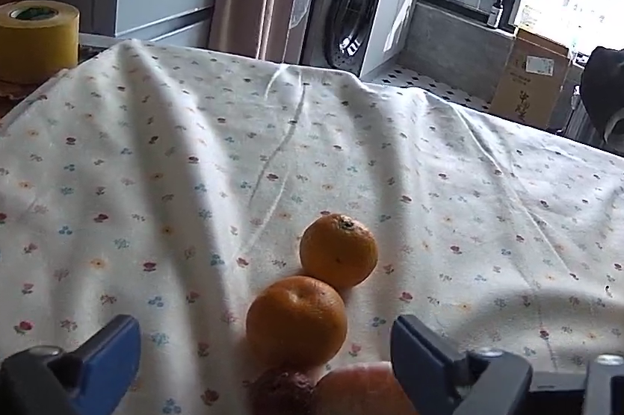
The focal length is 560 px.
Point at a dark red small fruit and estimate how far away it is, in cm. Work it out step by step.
Location: (280, 397)
Edges: (248, 397), (311, 405)
Apparent size = √((311 - 248)² + (405 - 397)²) = 64 px
True size ≈ 2.5 cm
Depth = focal length · true size / apparent size = 560 · 2.5 / 64 = 21.9 cm
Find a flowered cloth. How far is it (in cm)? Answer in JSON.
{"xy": [140, 172], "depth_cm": 33.6}
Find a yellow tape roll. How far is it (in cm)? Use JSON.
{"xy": [33, 41], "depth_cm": 40.2}
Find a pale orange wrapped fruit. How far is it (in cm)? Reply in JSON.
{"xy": [367, 411], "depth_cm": 20.5}
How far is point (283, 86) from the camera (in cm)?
48.7
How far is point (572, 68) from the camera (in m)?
2.266
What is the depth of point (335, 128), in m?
0.436
